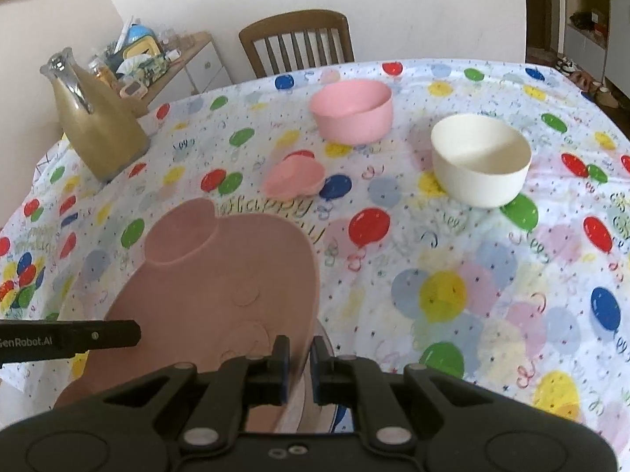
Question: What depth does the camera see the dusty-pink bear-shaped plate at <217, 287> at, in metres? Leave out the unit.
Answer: 0.21

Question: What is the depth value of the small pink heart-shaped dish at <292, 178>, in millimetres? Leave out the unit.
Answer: 376

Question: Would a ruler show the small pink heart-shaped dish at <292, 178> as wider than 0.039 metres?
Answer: yes

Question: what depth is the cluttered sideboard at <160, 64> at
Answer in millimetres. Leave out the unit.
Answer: 842

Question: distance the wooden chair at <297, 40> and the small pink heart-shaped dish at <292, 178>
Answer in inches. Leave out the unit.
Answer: 41

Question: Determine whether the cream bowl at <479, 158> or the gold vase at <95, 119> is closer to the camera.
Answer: cream bowl

